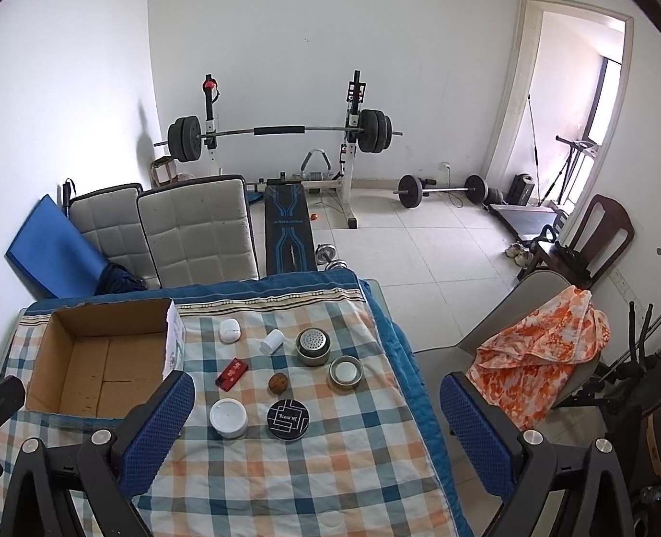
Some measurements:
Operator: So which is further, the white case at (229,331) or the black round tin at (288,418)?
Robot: the white case
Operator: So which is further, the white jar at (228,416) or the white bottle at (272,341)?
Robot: the white bottle
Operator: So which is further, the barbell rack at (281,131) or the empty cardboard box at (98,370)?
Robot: the barbell rack
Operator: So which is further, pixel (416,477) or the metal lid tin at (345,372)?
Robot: the metal lid tin at (345,372)
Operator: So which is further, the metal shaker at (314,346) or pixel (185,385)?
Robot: the metal shaker at (314,346)
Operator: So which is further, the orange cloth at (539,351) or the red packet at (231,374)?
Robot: the orange cloth
